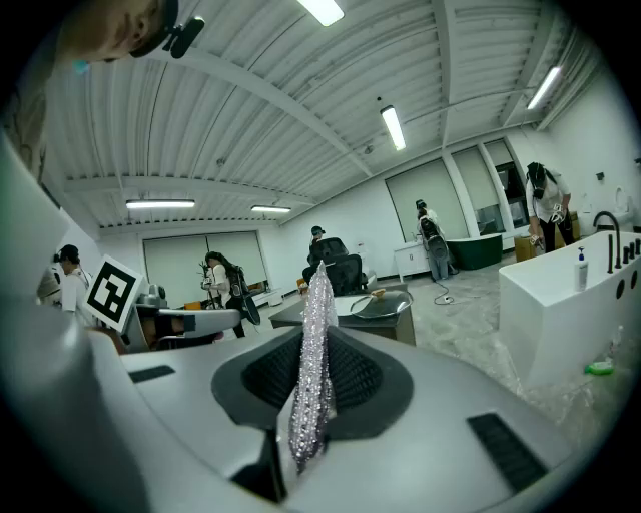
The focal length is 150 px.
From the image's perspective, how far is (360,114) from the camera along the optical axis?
5.769 feet

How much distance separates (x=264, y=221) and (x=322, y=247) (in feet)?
15.121

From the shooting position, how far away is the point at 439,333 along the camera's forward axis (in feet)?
3.958

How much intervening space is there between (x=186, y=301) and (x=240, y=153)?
385.2 cm

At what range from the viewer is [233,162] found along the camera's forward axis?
212.0cm

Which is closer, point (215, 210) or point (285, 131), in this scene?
point (285, 131)

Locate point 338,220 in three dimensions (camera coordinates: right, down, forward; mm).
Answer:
(589, -1001, 4532)

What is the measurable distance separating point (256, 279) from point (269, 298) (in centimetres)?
93.6

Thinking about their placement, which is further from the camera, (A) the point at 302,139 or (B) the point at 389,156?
(B) the point at 389,156

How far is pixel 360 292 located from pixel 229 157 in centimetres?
264.0

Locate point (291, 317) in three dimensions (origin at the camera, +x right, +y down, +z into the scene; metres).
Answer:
(-0.171, 0.406, 0.918)

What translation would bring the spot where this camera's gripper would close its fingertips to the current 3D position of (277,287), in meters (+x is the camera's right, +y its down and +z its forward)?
(-1.469, 1.156, 5.203)

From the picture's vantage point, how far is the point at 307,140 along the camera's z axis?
7.050 ft

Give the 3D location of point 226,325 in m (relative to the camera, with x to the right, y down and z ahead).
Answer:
(-0.117, 0.091, 0.166)

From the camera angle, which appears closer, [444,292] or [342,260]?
[342,260]

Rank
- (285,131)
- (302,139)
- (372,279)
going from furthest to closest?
(372,279), (302,139), (285,131)

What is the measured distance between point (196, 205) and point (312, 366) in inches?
164.82

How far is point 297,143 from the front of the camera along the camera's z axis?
2169 millimetres

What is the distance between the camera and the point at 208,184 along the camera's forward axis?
228.3 cm

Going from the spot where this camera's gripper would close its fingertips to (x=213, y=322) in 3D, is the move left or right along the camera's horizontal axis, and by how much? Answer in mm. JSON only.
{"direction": "left", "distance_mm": 123}

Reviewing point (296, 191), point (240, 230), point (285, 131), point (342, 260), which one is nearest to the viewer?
point (342, 260)

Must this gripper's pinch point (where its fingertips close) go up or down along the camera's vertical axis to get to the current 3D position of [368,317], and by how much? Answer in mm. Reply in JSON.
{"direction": "down", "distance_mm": 218}

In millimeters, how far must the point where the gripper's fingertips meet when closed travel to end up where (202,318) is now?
147

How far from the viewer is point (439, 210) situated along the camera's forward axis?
302.5cm

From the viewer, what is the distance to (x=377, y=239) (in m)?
3.932

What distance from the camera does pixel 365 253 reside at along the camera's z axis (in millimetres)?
4025

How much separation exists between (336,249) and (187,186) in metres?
2.717
